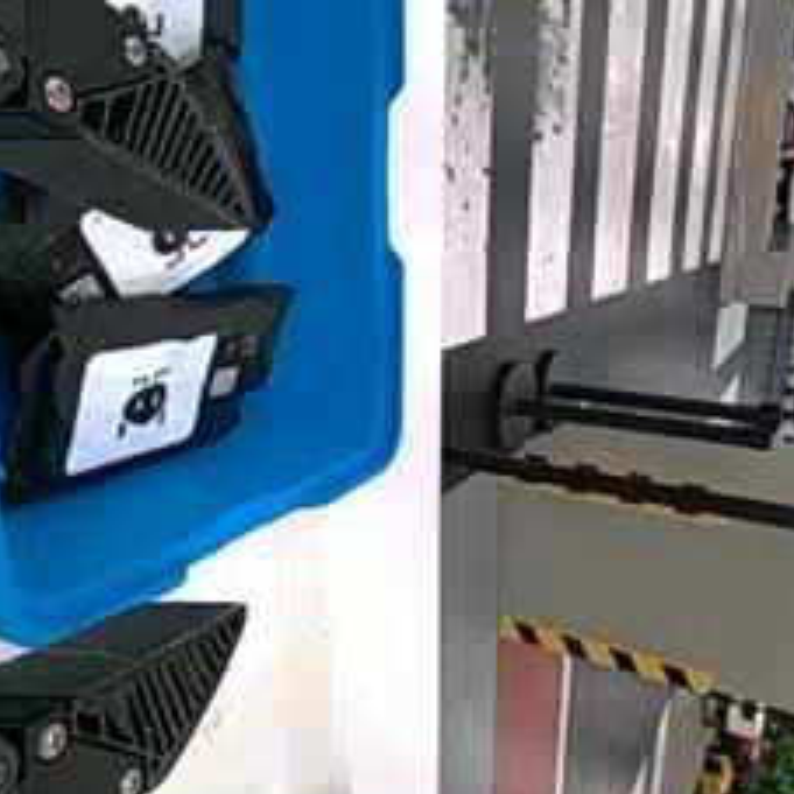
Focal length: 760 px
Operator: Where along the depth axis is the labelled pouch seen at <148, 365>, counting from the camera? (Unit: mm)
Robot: About 308 mm from the camera.
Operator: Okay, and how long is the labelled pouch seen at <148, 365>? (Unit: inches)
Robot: Around 4.8 in long.
